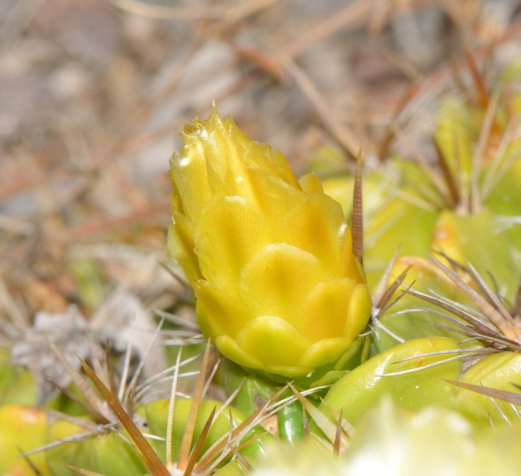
1. Grasp planning: width of the yellow petal located at 228,239? In mm, please.
9 mm
2. The green cactus segment located at 202,415 — depth? In mm, please.
111 mm
3. Whats the length of the green cactus segment located at 202,415
In mm, please.
18 mm
4. Give me the range from the camera to the yellow petal located at 228,239. In mm, please.
100 mm
